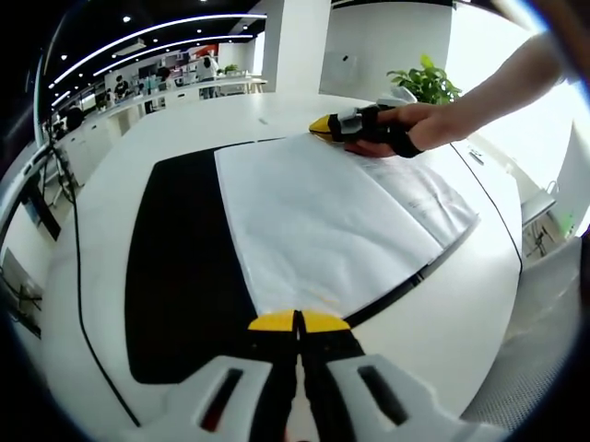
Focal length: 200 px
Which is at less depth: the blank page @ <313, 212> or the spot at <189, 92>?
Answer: blank page @ <313, 212>
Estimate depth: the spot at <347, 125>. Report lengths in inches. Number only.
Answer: 11.2
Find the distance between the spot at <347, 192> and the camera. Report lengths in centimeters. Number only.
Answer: 21.8
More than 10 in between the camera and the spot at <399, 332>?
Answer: No.
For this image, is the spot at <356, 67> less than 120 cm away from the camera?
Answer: No.
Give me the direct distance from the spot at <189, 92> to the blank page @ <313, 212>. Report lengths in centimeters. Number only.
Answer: 227.6
